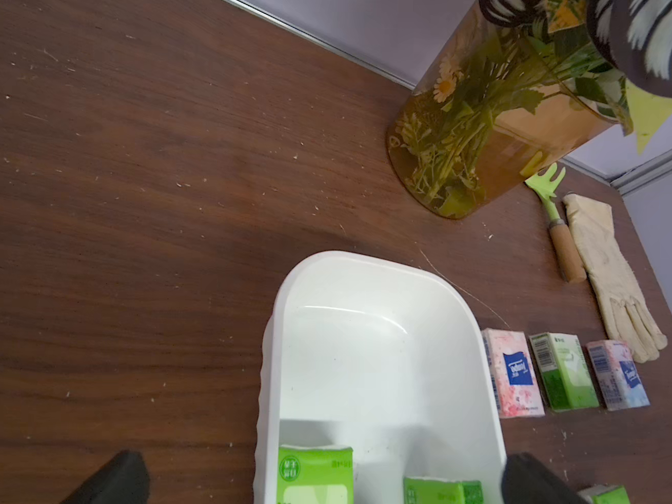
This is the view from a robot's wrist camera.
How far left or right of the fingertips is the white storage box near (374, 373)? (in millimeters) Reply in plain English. Centering the tool tip on the white storage box near (374, 373) calls for a sideways translation of 34mm right.
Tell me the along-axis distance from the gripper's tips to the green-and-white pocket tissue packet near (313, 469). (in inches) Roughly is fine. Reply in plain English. The approach-axis offset between the TCP and the green-and-white pocket tissue packet near (313, 469) is 3in.
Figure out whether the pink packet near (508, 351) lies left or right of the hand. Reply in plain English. To line up with the pink packet near (508, 351), the gripper must shift right.
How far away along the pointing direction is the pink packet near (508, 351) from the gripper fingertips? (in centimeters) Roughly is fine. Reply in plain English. Only counting the approach direction, the pink packet near (508, 351) is forward of the fingertip plane by 20cm.
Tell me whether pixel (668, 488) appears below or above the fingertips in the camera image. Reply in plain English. In the camera image, pixel (668, 488) is below the fingertips.
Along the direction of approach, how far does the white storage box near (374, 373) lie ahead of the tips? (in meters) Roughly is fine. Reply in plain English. Looking down the gripper's axis, the fingertips are behind the white storage box near (374, 373) by 0.15m.
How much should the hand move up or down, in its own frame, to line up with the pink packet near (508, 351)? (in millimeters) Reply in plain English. For the arm to point straight at the pink packet near (508, 351), its up/down shift in the tool frame is 133mm down.
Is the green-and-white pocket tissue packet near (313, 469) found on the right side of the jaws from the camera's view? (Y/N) N.
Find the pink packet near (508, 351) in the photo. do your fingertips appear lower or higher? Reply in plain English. The fingertips are lower in the photo.
